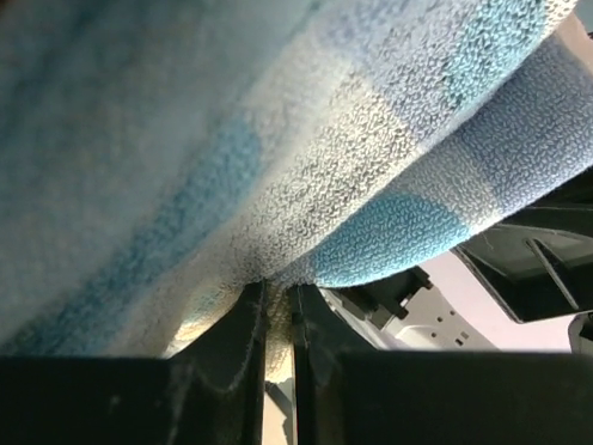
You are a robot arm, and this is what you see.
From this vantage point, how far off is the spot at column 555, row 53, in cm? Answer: approx. 11.8 cm
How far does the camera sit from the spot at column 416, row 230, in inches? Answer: approx. 5.0 in
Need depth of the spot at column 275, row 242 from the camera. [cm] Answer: approx. 12.2 cm
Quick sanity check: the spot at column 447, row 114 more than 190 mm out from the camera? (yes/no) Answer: no
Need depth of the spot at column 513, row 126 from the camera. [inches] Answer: approx. 4.8 in
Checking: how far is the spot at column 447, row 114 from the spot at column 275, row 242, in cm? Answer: approx. 5.4 cm
